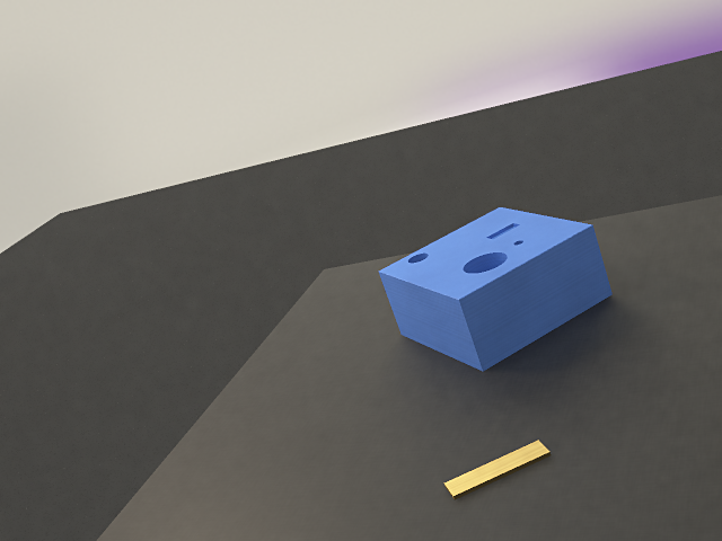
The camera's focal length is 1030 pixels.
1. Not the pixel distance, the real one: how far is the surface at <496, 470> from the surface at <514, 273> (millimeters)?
194 mm.
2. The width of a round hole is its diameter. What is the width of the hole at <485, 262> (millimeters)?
38 mm.
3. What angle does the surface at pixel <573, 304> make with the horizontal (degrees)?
90 degrees.
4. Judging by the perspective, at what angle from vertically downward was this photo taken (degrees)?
71 degrees.
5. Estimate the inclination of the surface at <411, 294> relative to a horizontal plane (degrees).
90 degrees.
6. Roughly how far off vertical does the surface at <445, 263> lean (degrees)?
90 degrees.
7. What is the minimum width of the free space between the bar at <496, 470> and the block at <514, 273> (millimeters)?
131 mm.
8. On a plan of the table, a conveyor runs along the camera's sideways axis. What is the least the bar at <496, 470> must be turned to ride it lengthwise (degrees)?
15 degrees.
